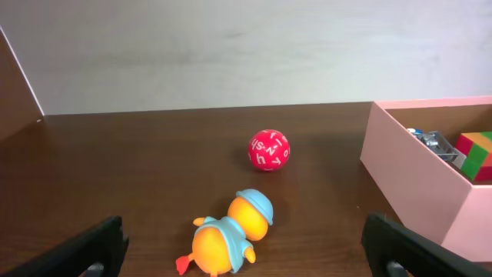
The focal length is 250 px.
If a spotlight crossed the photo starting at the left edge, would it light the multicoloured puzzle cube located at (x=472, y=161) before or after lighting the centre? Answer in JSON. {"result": "after"}
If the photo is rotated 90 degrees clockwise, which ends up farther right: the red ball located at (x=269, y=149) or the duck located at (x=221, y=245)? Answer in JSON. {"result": "the red ball"}
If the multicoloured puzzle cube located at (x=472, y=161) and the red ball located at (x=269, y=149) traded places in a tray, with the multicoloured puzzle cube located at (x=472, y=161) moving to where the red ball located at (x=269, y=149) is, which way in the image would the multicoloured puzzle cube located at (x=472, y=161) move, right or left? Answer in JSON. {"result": "left"}
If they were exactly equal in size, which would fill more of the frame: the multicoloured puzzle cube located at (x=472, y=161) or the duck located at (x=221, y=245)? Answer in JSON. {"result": "the duck"}
